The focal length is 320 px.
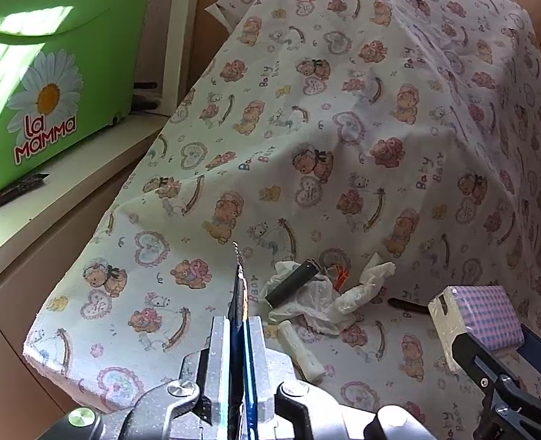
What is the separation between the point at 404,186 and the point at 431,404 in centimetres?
19.5

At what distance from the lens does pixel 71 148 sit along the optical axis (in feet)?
1.180

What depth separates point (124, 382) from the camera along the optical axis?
171 millimetres

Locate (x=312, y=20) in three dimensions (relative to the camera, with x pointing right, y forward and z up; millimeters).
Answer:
(59, 337, 246)

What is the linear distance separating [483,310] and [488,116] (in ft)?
0.811

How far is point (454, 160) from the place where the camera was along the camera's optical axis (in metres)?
0.267

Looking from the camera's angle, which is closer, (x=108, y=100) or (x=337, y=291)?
(x=337, y=291)

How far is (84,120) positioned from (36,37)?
0.503 ft

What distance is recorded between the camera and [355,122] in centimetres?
27.8

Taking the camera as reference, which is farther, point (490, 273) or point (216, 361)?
point (490, 273)

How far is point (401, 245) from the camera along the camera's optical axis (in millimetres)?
293

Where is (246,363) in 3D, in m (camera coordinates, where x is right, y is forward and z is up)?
(-0.007, 0.091, -0.044)

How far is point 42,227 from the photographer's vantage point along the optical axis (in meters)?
0.258

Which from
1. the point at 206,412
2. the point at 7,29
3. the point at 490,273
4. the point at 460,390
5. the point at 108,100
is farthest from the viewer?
the point at 108,100

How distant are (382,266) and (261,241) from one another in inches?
4.38

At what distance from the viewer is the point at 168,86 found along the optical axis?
471 mm

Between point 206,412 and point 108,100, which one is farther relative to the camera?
point 108,100

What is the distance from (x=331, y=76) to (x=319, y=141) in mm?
104

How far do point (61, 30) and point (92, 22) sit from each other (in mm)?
51

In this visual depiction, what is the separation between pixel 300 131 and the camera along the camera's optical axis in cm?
27.6

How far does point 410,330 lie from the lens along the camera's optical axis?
269mm

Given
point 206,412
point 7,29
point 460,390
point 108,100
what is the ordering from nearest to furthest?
1. point 206,412
2. point 7,29
3. point 460,390
4. point 108,100

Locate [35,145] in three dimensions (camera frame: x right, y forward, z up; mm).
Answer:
(-252, 272, 87)
